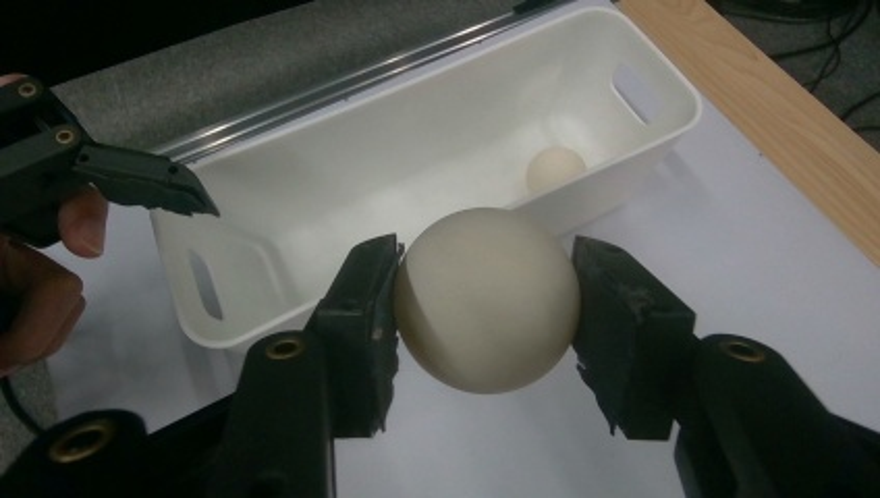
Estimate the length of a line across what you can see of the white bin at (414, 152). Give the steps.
Real size ≈ 27.9 cm
Edges: (171, 284), (676, 72)
Size in the image = √((676 - 171)² + (284 - 72)²) = 548 px
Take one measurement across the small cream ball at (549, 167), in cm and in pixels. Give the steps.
Real size ≈ 3.5 cm
Edges: (527, 179), (577, 154)
Size in the image = √((577 - 527)² + (179 - 154)²) = 56 px
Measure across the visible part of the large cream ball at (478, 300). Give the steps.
Real size ≈ 3.7 cm
Edges: (395, 300), (578, 300)
Size in the image = 578 - 395 = 183 px
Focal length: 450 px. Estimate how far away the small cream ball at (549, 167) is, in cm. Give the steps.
Distance from the camera = focal length × real size / size in the image = 450 × 3.5 / 56 = 28.1 cm
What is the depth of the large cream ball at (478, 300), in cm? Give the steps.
Distance from the camera = focal length × real size / size in the image = 450 × 3.7 / 183 = 9.1 cm
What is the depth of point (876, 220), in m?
0.327
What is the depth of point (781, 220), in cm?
31.0
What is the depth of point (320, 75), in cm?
121.6
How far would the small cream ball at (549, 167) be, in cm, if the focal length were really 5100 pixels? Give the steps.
Distance from the camera = focal length × real size / size in the image = 5100 × 3.5 / 56 = 318.8 cm
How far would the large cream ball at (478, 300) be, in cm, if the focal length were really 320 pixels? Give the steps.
Distance from the camera = focal length × real size / size in the image = 320 × 3.7 / 183 = 6.5 cm
